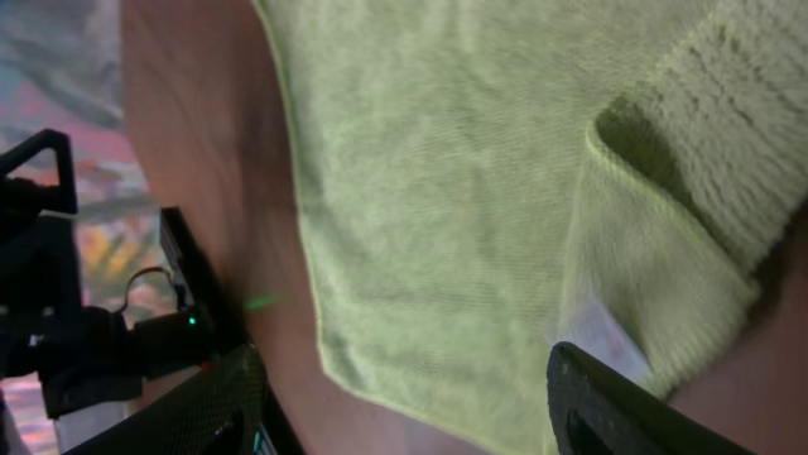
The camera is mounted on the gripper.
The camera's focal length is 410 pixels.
<question>Tell me the along-axis distance from the gripper's tips to the cloth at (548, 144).</question>
<answer>8.4 centimeters.</answer>
<question>How far left/right must the TCP travel to sit in line with the white tag?</question>
<answer>Right by 7.0 centimeters.</answer>
<question>left or right for the cloth</question>
<answer>Right.</answer>
<question>What's the along-axis gap between the gripper tips and the white tag?</question>
<answer>4.4 centimeters.</answer>
